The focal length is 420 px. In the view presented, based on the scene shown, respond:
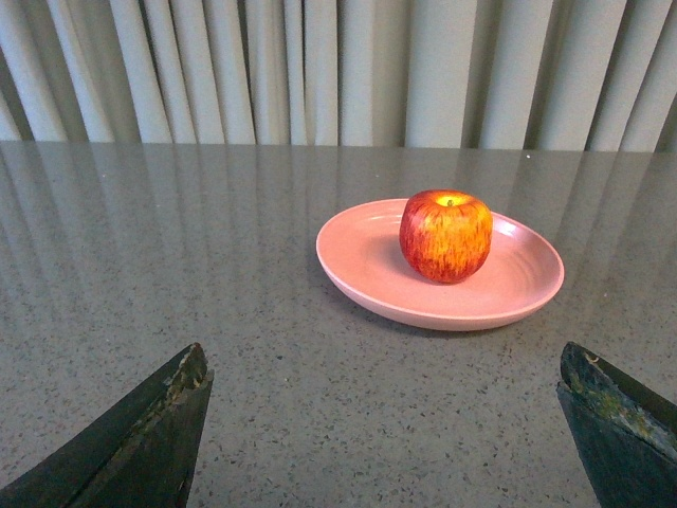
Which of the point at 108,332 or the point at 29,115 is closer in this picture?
the point at 108,332

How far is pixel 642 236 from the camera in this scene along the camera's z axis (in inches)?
17.32

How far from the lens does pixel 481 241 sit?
31.1 centimetres

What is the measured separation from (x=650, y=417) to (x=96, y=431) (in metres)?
0.095

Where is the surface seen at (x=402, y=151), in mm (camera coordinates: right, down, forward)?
(106, -178, 695)

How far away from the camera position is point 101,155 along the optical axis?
64.7cm

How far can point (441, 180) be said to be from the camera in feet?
1.913

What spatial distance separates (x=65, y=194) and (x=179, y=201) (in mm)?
146

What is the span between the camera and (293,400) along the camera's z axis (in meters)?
0.237

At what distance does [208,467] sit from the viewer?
0.660ft

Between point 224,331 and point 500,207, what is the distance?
1.182ft

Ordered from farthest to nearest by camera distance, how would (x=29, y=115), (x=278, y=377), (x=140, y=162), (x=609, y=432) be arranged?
(x=29, y=115), (x=140, y=162), (x=278, y=377), (x=609, y=432)

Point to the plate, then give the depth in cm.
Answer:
(366, 255), 37.4 cm

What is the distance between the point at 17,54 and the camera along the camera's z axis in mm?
645

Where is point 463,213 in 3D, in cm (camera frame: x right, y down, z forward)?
(9.1, -3.4, 30.6)

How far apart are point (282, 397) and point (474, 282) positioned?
0.185 meters

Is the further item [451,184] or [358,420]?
[451,184]

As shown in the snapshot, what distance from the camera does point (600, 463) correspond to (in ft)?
0.278

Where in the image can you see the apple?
[444, 235]
